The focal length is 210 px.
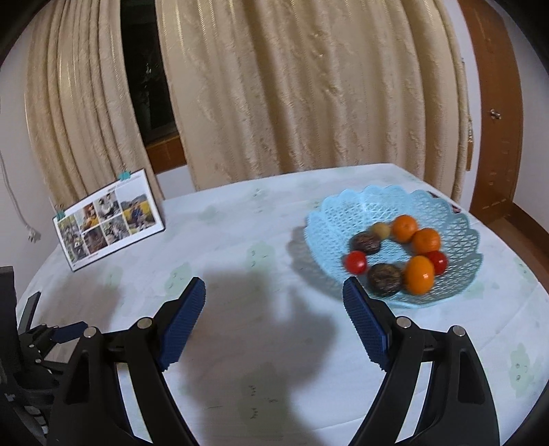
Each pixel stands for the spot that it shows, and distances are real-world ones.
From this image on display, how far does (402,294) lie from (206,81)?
0.735 metres

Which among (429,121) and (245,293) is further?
(429,121)

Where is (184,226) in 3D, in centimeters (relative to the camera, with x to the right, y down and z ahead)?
(-18.0, 0.3, 40.9)

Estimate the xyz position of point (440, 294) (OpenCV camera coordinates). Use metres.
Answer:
(0.165, 0.068, 0.149)

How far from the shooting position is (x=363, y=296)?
89 millimetres

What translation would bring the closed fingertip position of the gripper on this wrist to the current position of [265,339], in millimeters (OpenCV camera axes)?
(-8, 74, 53)

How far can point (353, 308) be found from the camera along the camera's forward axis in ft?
0.312

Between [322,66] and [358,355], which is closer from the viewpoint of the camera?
[358,355]

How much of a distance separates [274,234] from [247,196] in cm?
16.8

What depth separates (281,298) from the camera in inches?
8.78

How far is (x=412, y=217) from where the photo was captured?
0.238 m

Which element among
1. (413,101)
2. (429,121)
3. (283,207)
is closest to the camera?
(283,207)

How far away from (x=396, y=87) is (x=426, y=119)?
211mm

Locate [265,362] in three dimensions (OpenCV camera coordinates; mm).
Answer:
(-6, 123, 162)

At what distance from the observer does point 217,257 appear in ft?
1.008

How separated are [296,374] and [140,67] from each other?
167.6 centimetres

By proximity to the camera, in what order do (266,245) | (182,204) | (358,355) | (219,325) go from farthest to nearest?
(182,204), (266,245), (219,325), (358,355)

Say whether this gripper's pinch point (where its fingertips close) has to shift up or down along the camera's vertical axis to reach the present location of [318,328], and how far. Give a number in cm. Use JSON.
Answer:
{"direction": "down", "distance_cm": 6.3}

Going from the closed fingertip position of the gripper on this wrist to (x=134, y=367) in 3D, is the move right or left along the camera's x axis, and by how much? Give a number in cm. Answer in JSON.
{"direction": "left", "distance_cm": 4.5}

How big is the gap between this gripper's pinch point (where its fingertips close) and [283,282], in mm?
119

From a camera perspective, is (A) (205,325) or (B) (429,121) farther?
(B) (429,121)

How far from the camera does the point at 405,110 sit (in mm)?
601

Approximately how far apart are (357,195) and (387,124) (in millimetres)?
547

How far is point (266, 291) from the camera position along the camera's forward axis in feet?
0.778

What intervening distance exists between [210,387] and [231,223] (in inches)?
11.25

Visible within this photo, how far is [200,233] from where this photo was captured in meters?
0.374

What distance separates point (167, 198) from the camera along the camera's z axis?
2.625ft
